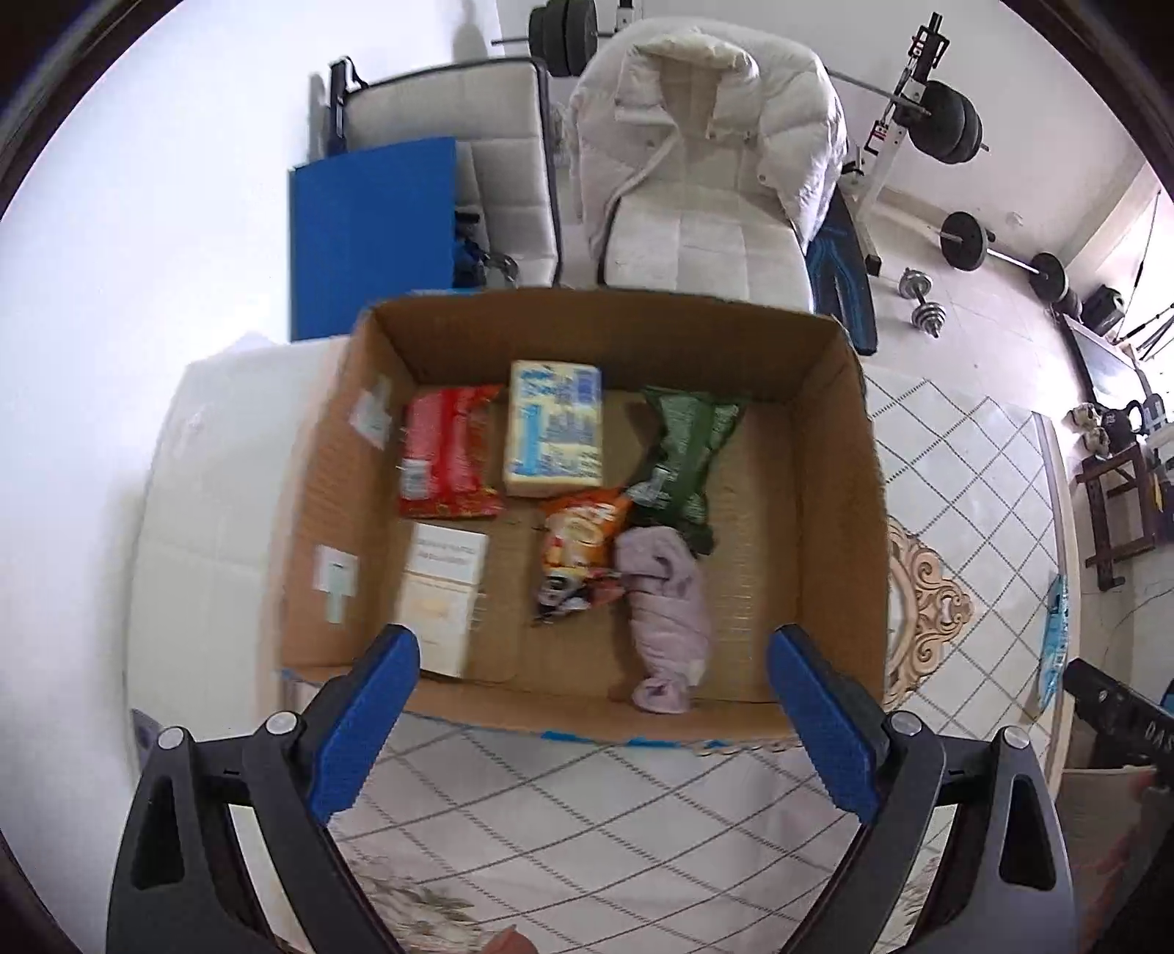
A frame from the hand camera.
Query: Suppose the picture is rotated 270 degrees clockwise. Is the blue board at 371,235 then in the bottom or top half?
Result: bottom
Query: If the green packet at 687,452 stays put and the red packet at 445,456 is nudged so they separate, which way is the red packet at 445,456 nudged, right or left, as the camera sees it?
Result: left
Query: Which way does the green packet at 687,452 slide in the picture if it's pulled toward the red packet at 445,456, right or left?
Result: left
